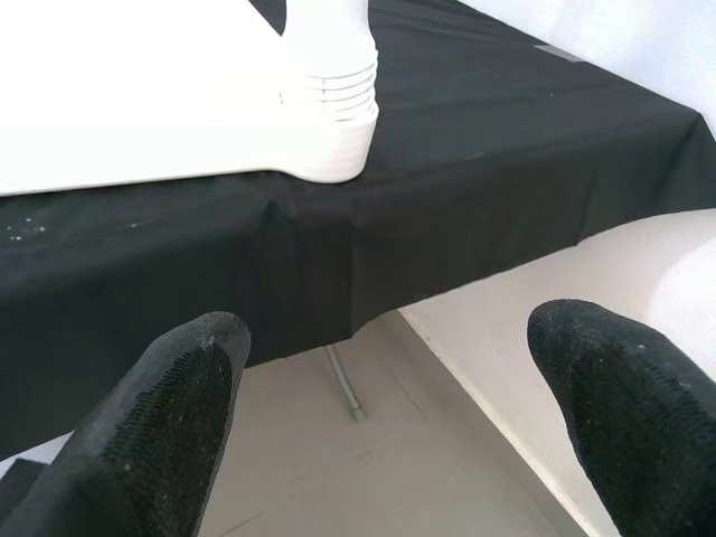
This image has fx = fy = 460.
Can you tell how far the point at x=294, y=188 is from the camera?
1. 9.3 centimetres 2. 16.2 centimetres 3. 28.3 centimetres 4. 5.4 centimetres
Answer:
3
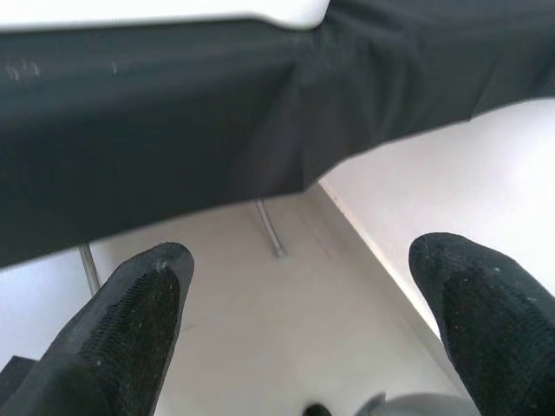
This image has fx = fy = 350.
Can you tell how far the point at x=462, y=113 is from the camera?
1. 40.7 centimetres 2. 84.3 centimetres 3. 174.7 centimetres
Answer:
1
